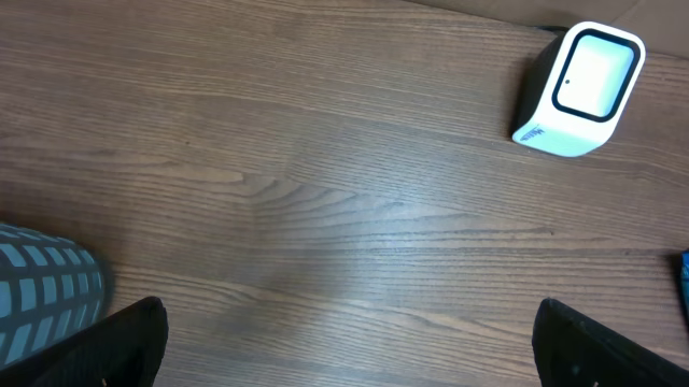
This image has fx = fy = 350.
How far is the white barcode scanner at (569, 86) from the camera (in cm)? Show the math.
Real size ≈ 10.6 cm
Edge pixels: (529, 69), (622, 108)
Size in the image = √((622 - 529)² + (108 - 69)²) = 101 px
Distance from the camera = focal length · real size / size in the image = 350 · 10.6 / 101 = 36.7 cm
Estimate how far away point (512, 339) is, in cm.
40.0
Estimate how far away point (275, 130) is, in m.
0.410
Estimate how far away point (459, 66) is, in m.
0.436
